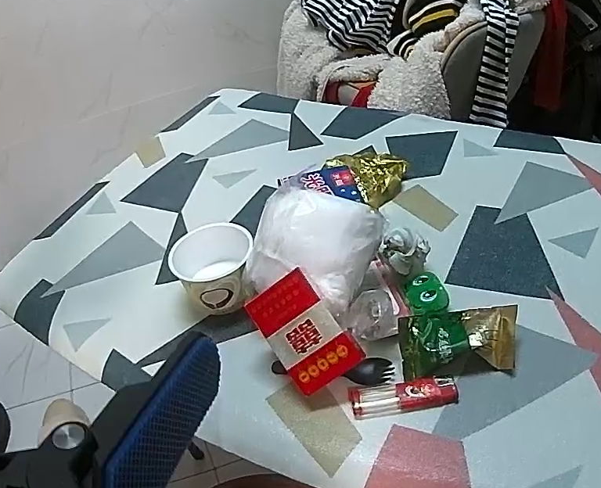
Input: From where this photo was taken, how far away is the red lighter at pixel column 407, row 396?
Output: About 36.0cm.
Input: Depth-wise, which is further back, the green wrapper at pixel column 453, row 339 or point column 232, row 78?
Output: Point column 232, row 78.
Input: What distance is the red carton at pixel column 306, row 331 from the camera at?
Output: About 37.2cm.
